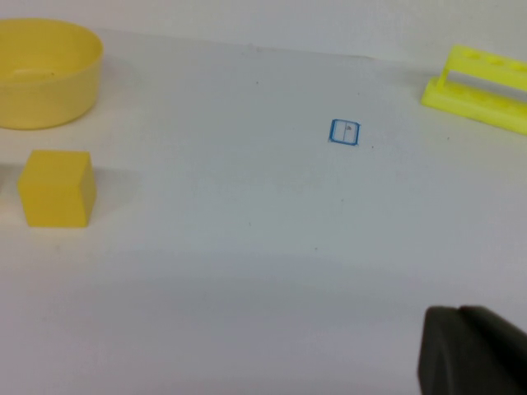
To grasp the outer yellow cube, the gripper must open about 5 cm.
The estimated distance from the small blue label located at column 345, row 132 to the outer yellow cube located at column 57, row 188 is 25 cm.
